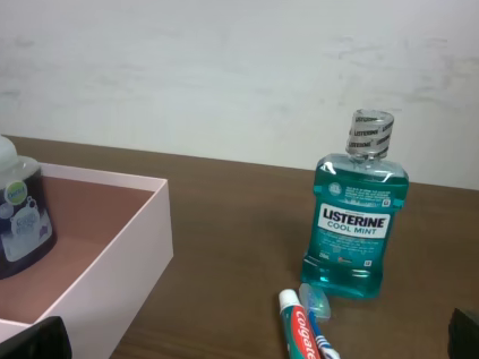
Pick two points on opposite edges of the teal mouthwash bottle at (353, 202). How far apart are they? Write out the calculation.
Real size ≈ 6.9 cm
Edge pixels: (316, 196), (397, 209)
Apparent size = sqrt((397 - 316)^2 + (209 - 196)^2) = 82 px
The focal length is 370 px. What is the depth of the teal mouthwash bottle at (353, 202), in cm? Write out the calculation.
Depth = focal length * real size / apparent size = 370 * 6.9 / 82 = 31.1 cm
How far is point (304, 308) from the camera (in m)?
0.32
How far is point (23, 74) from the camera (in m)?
0.66
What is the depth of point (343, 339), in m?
0.31
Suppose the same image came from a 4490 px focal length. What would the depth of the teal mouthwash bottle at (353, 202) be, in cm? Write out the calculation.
Depth = focal length * real size / apparent size = 4490 * 6.9 / 82 = 377.8 cm
